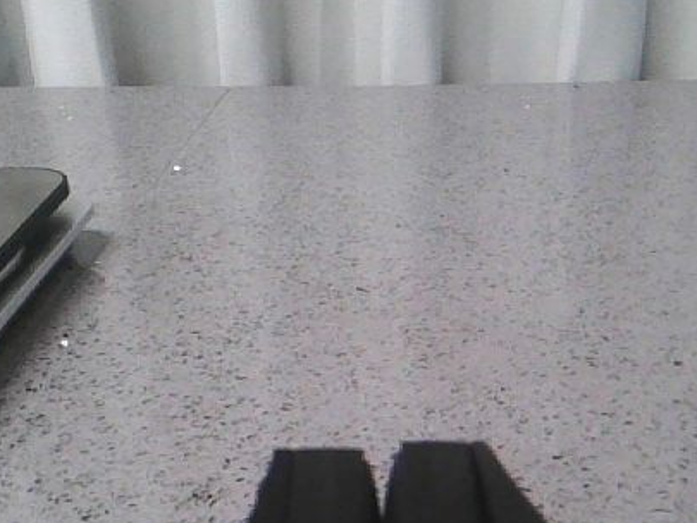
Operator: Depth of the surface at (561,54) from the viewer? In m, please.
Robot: roughly 0.679 m
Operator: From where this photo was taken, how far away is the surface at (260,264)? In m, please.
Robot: roughly 0.382 m
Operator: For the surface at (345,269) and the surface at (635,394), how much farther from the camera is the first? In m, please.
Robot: roughly 0.095 m
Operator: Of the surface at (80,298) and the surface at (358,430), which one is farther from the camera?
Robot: the surface at (80,298)
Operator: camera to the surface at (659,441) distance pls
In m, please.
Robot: roughly 0.258 m
